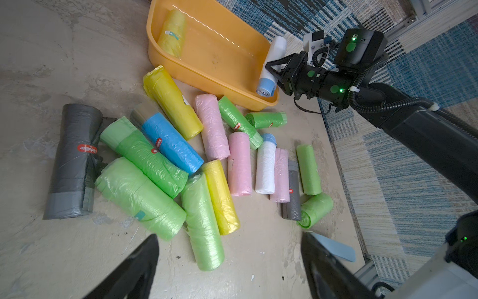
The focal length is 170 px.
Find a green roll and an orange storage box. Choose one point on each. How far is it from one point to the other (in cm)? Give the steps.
Green roll: pixel (123, 184), depth ≈ 23.0 cm
Orange storage box: pixel (224, 49), depth ≈ 50.0 cm
Gap in the image plane ≈ 34.4 cm
Depth gap = 50.0 − 23.0 = 27.0 cm
Distance = √(gap in the image plane² + depth gap²) = √(34.4² + 27.0²) = 43.7 cm
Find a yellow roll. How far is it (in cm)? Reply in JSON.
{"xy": [223, 204], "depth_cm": 31.1}
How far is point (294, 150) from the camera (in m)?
0.55
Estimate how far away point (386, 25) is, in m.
0.58
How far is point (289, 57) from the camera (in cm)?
41.2
